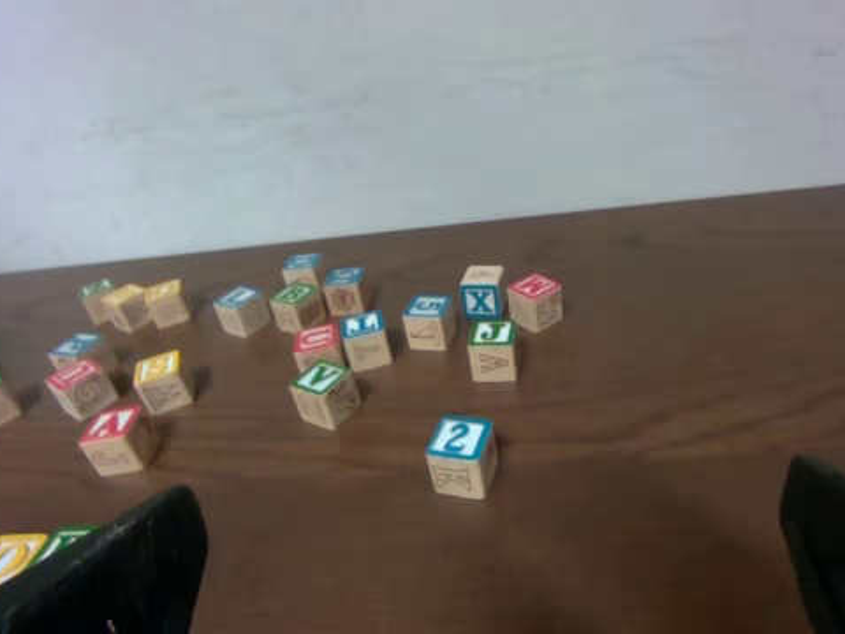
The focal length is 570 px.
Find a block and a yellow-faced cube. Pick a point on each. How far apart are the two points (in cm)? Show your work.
Block: at (463, 458), depth ~ 29.1 cm
Yellow-faced cube: at (161, 379), depth ~ 39.4 cm
Difference in the image plane ~ 21.4 cm
Depth difference = 39.4 - 29.1 = 10.3 cm
Distance = sqrt(difference in the image plane**2 + depth difference**2) = sqrt(21.4**2 + 10.3**2) = 23.7 cm
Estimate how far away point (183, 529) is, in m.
0.090
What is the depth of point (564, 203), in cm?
60.4
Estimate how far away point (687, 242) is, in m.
0.520
